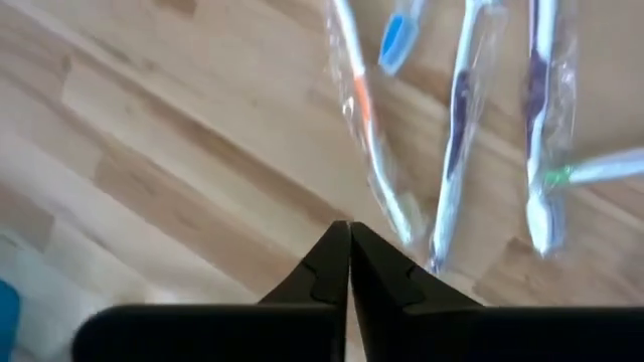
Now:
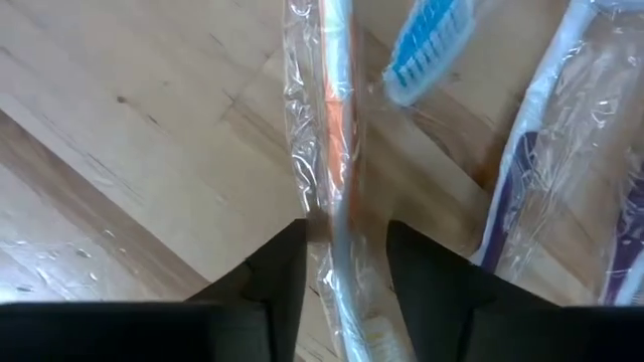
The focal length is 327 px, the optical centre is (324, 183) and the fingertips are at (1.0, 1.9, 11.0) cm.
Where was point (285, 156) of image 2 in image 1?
[340, 113]
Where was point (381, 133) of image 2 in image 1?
[386, 89]
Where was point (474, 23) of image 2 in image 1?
[420, 23]
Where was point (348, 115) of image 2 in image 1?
[367, 83]
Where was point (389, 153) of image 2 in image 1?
[393, 99]
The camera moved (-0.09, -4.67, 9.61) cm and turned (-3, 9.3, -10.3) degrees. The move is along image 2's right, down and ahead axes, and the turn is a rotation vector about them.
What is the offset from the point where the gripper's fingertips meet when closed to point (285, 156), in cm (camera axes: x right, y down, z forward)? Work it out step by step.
In image 1: (340, 113)
Lens distortion: small
Without the rotation = (340, 113) rotated by (3, -9.3, 10.3) degrees = (301, 94)
Disparity in y = 94 - 156 = -62 px
Pixels from centre = 94 - 183 = -89 px
Depth = (focal length * move down - pixels from centre * move ahead) / disparity = (327 * (-4.67) - (-89) * 9.61) / (-62) = (-1527.09 - (-855.29)) / (-62) = -671.8 / (-62) = 10.8 cm
Right of the camera = (x - centre x) * depth / focal length = (285 - 324) * 10.8 / 327 = -1.3 cm
Down from the camera = (y - centre y) * depth / focal length = (156 - 183) * 10.8 / 327 = -0.9 cm
From the fingertips = (right, down, depth) - fingertips = (-1.3, -0.9, 10.8) - (1.0, 1.9, 11.0) = (-2.3, -2.8, -0.2) cm
Between the fingers? no
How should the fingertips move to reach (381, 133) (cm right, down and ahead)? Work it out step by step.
In image 1: (386, 89)
Lens distortion: small
Without the rotation = (386, 89) rotated by (3, -9.3, 10.3) degrees = (350, 80)
Disparity in y = 80 - 133 = -53 px
Pixels from centre = 80 - 183 = -103 px
Depth = (focal length * move down - pixels from centre * move ahead) / disparity = (327 * (-4.67) - (-103) * 9.61) / (-53) = (-1527.09 - (-989.83)) / (-53) = -537.26 / (-53) = 10.1 cm
Right of the camera = (x - centre x) * depth / focal length = (381 - 324) * 10.1 / 327 = 1.8 cm
Down from the camera = (y - centre y) * depth / focal length = (133 - 183) * 10.1 / 327 = -1.5 cm
From the fingertips = (right, down, depth) - fingertips = (1.8, -1.5, 10.1) - (1.0, 1.9, 11.0) = (0.8, -3.4, -0.9) cm
Between the fingers? no
